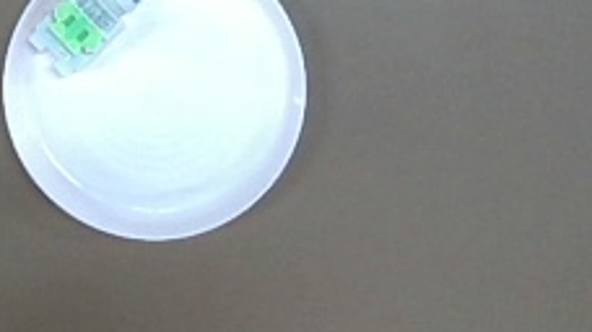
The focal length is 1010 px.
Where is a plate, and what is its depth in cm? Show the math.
Location: (164, 138)
Edge pixels: (3, 89), (305, 89)
Span in the image = 305 - 3 = 302 px
Real span ~ 18.5 cm
Distance from the camera = focal length * real span / span in the image = 1010 * 18.5 / 302 = 61.9 cm
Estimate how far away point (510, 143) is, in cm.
63.0
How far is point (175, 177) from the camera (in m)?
0.631
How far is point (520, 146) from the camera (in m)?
0.630
